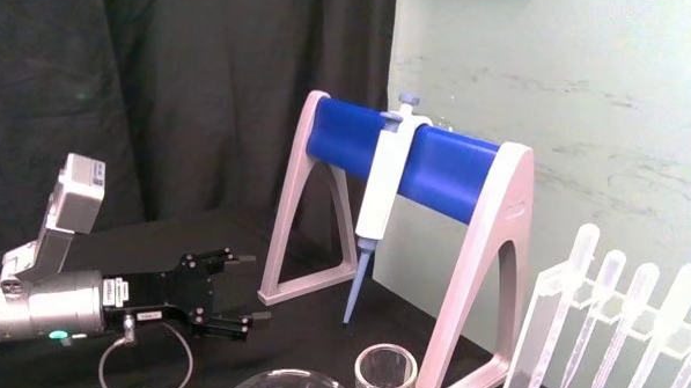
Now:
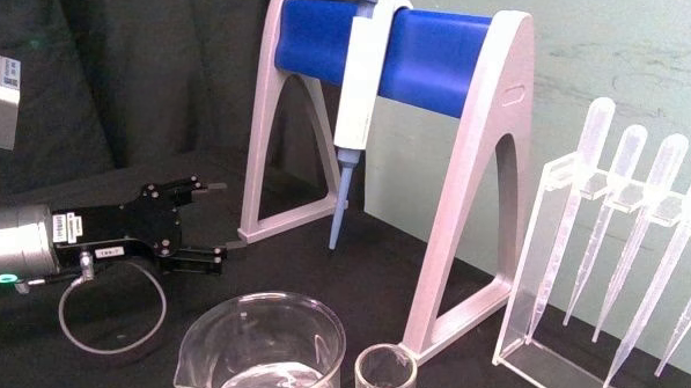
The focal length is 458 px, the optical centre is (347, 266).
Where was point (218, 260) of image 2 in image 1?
[245, 329]
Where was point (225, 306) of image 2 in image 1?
[255, 379]
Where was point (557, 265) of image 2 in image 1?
[548, 359]
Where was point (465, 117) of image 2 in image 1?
[473, 225]
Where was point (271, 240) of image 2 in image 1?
[288, 303]
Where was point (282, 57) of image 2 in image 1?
[314, 147]
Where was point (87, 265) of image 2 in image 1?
[129, 328]
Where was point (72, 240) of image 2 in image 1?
[119, 304]
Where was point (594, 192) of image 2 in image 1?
[581, 302]
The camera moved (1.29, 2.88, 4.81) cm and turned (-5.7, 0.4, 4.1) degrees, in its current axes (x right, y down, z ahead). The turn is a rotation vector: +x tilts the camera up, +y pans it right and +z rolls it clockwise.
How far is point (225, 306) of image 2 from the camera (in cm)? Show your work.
Match in image 1: (255, 379)
Lens distortion: small
With the camera's turn undone = (255, 379) rotated by (5.7, -0.4, -4.1) degrees = (260, 338)
Shift in x = 260 - 225 = 35 px
Pixels from centre = 260 - 347 = -87 px
Depth = (focal length * move right - pixels from centre * move ahead) / shift = (458 * 1.29 - (-87) * 4.81) / 35 = (590.82 - (-418.47)) / 35 = 1009.29 / 35 = 28.8 cm
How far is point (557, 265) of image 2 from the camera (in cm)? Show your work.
Match in image 1: (548, 359)
Lens distortion: small
With the camera's turn undone = (548, 359) rotated by (5.7, -0.4, -4.1) degrees = (546, 298)
Shift in y = 298 - 265 = 33 px
Pixels from centre = 298 - 266 = 32 px
Depth = (focal length * move down - pixels from centre * move ahead) / shift = (458 * 2.88 - 32 * 4.81) / 33 = (1319.04 - 153.92) / 33 = 1165.12 / 33 = 35.3 cm
